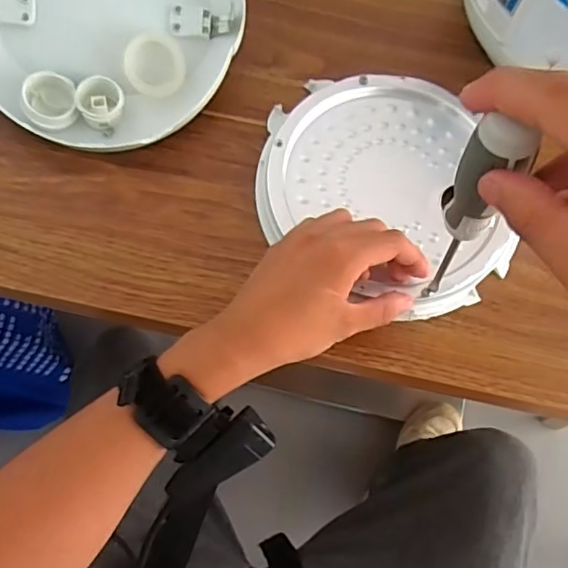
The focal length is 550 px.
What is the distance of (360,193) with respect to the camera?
1.370 ft

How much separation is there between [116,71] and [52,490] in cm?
30.6

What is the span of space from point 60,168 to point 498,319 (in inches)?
13.71

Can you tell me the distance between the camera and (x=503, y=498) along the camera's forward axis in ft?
1.797

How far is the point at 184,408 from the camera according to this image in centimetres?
30.7

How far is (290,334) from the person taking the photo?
1.054 ft

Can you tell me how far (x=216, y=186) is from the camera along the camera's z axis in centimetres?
42.7

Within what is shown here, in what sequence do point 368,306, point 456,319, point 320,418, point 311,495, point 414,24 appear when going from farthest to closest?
point 320,418
point 311,495
point 414,24
point 456,319
point 368,306

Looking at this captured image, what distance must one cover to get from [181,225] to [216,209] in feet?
0.098

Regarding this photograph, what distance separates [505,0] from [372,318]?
0.838ft

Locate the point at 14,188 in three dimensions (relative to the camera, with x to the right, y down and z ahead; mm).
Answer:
(-201, -71, 413)

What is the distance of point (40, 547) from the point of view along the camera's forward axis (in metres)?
0.285

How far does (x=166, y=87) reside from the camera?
1.430ft

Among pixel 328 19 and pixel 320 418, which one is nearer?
pixel 328 19

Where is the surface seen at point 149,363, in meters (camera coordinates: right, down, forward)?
(-0.079, 0.046, 0.318)

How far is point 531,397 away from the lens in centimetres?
38.7

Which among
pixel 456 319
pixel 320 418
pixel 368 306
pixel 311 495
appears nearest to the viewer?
pixel 368 306

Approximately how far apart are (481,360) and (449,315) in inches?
1.51

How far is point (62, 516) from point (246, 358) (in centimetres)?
13.2

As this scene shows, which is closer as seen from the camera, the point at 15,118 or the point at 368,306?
the point at 368,306

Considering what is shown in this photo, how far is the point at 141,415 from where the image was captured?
0.301 m

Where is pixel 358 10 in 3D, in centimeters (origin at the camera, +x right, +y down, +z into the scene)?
(6.5, -23.8, 50.0)

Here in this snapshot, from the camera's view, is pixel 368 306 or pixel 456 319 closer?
pixel 368 306
